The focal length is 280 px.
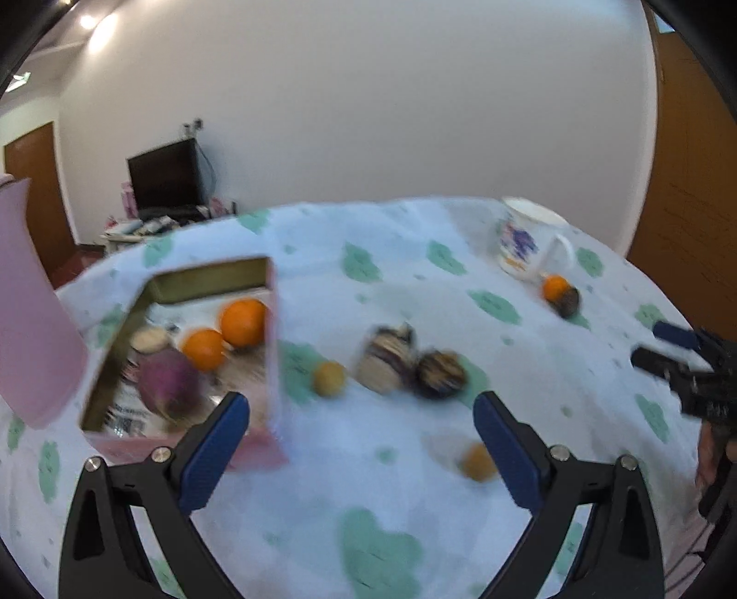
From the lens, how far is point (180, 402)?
15.1 cm

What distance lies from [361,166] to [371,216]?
1.032m

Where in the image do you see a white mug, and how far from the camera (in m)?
[530, 242], 0.312 m

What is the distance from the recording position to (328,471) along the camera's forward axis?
6.13 inches

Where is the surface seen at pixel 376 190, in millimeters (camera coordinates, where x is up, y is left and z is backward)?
(604, -75, -1277)

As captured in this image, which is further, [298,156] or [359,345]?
[298,156]

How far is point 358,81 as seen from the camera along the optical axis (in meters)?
0.964

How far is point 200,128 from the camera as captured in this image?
1218mm

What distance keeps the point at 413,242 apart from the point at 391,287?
0.094 metres

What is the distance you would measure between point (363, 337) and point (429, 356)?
71mm

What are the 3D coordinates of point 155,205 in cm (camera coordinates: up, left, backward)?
(76.2, 143.4, -146.3)

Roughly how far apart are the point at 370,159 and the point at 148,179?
1.504 metres

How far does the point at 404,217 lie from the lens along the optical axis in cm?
37.5

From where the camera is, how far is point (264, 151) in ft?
4.135

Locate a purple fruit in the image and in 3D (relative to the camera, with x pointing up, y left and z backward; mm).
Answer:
[169, 385], at (-45, 124, -148)

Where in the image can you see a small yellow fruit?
(328, 379)

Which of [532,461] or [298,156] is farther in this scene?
[298,156]

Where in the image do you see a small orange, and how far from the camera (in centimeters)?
(555, 287), 29.4 centimeters

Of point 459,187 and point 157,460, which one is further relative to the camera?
point 459,187

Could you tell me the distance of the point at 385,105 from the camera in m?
1.015

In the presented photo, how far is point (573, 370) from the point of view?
0.714 ft

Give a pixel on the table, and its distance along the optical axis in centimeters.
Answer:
(415, 507), 13.7 centimeters

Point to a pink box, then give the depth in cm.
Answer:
[274, 350], 17.6 cm
